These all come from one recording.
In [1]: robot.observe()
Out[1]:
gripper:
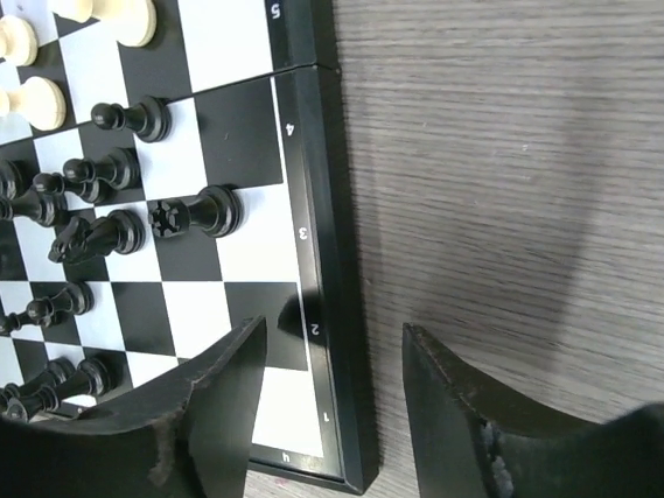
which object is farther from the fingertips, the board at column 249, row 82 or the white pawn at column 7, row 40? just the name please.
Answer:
The white pawn
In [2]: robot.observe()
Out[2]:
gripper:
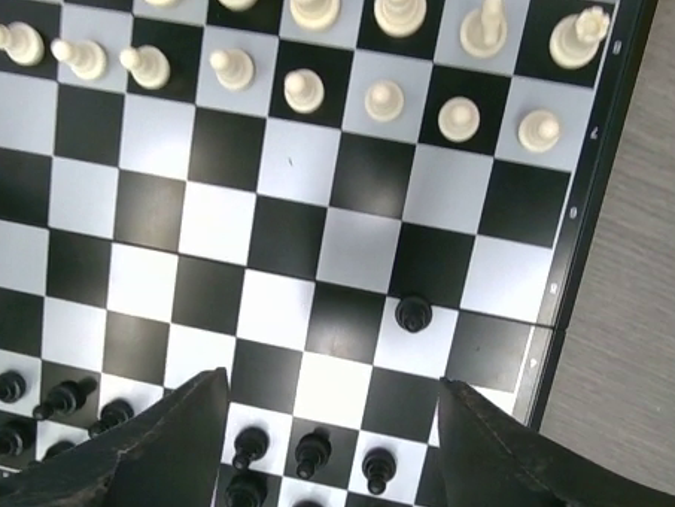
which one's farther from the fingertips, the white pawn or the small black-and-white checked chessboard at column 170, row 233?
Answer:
The white pawn
